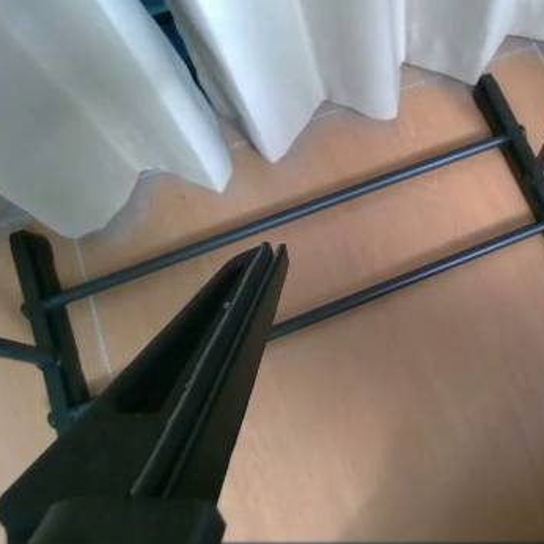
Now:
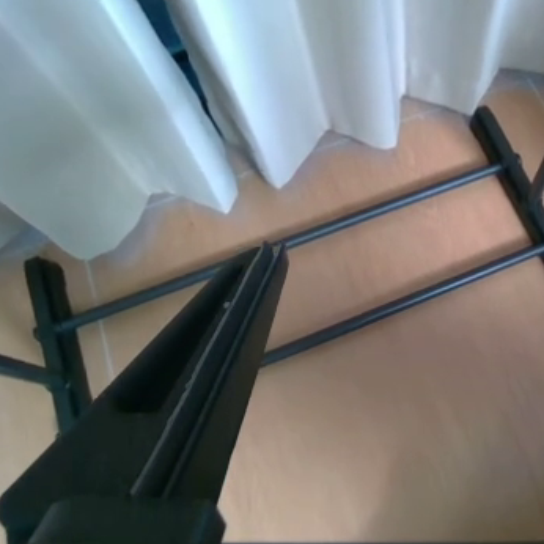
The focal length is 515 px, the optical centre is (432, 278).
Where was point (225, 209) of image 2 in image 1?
[219, 188]
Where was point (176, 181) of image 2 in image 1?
[168, 159]
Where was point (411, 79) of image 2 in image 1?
[411, 44]
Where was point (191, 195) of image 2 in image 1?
[183, 173]
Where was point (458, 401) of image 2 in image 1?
[457, 382]
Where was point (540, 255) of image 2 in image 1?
[543, 232]
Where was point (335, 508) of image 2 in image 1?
[333, 488]
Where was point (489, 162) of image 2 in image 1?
[493, 134]
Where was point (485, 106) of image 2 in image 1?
[489, 74]
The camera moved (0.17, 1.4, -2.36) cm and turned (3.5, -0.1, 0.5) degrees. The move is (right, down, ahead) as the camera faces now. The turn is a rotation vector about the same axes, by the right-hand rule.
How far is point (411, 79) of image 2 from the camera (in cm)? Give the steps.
In image 1: (411, 44)
Lens distortion: small
Corrected for the turn = (411, 44) rotated by (-3.5, 0.1, -0.5) degrees = (411, 81)
Shift in y = 81 - 79 = 2 px, too small to triangulate
Depth by eye: about 86.1 cm
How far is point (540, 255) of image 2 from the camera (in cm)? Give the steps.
In image 1: (543, 232)
Lens distortion: small
Corrected for the turn = (543, 232) rotated by (-3.5, 0.1, -0.5) degrees = (543, 263)
Shift in y = 263 - 255 = 8 px, too small to triangulate
Depth by eye: about 84.0 cm
